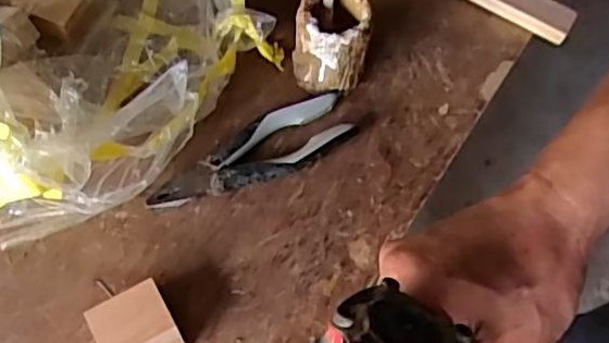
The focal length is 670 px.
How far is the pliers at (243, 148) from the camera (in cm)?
60.3
